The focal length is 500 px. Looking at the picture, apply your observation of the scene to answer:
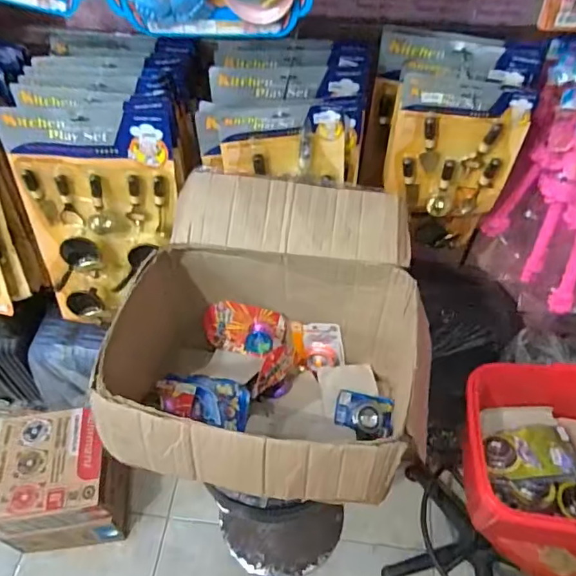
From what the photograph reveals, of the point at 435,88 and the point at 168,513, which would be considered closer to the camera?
the point at 435,88

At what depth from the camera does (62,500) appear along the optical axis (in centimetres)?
129.3

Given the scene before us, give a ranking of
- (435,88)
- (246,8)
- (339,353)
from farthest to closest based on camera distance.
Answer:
(339,353)
(435,88)
(246,8)

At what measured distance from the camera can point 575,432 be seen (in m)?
0.980

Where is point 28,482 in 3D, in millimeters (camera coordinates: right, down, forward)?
(-696, 520, 1340)

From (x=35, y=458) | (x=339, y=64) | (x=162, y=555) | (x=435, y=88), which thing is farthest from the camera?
(x=162, y=555)

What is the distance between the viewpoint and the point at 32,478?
1.338m

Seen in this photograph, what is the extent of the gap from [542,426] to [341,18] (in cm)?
91.1

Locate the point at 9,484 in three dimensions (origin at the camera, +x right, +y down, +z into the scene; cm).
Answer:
(-74.1, 52.3, 133.0)

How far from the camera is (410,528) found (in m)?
1.478

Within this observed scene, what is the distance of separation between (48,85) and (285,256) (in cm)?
50.8

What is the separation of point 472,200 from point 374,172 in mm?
231

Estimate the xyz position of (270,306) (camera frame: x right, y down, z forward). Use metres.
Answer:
(-0.034, 0.037, 1.011)

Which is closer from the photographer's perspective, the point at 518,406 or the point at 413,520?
the point at 518,406

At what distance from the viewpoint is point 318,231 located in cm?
85.7

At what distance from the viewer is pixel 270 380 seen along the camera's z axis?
946 mm

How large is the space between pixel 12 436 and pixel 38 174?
0.868 metres

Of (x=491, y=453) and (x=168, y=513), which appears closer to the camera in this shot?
(x=491, y=453)

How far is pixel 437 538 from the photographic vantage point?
1500 millimetres

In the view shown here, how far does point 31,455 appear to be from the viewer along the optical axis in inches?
53.74

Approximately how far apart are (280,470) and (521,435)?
1.886ft

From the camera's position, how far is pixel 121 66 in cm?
90.0

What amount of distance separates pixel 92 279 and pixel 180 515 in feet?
2.966
